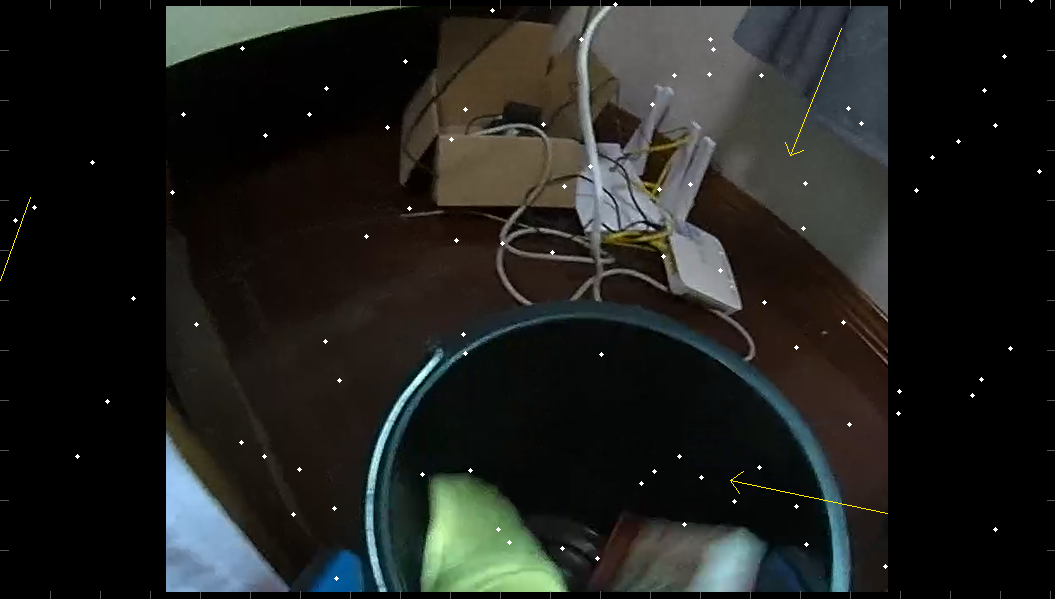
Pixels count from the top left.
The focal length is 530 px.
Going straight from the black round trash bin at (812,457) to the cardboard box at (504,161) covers 561 mm.
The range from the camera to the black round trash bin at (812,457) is 248 mm.
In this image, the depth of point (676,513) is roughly 357 mm.
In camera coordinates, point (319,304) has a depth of 590 mm.
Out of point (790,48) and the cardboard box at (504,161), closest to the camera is point (790,48).
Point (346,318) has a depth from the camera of 582 mm.
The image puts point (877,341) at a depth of 660 mm.
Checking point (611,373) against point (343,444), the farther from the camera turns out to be point (343,444).
